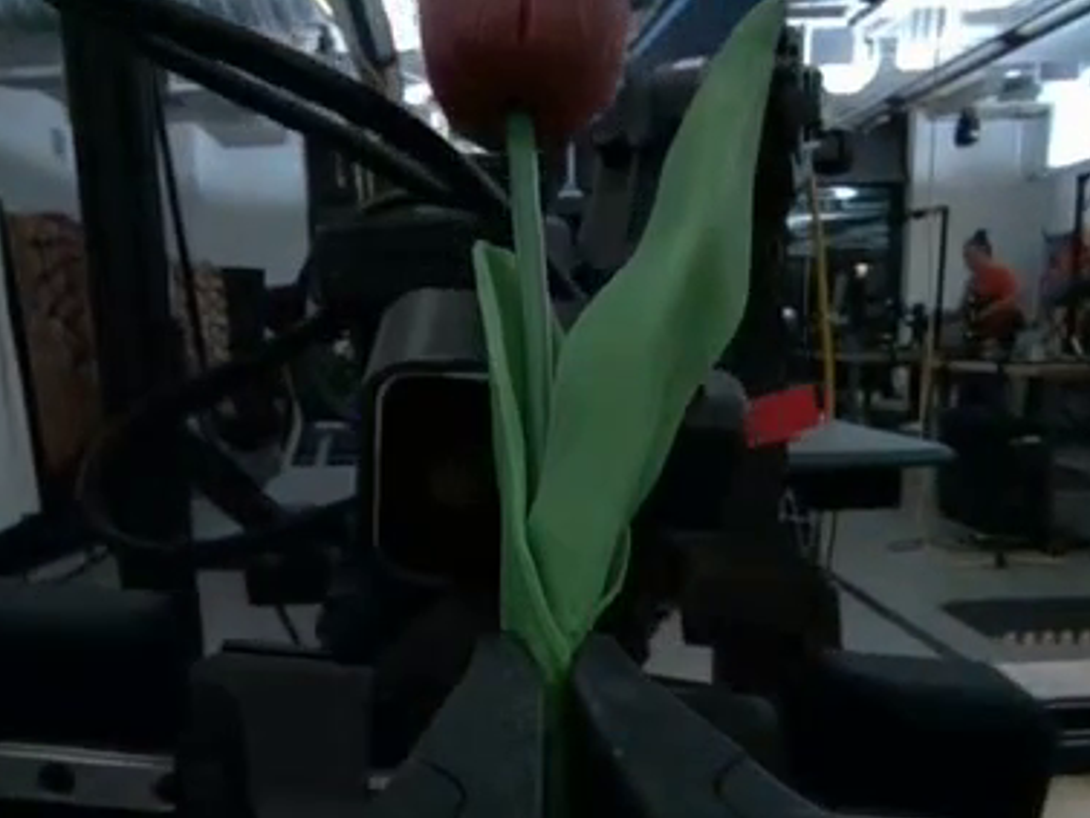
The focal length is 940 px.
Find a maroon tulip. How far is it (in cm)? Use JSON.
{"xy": [524, 50], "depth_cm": 13.3}
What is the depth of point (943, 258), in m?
4.707
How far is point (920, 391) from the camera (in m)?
4.705
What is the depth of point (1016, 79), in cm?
469.9
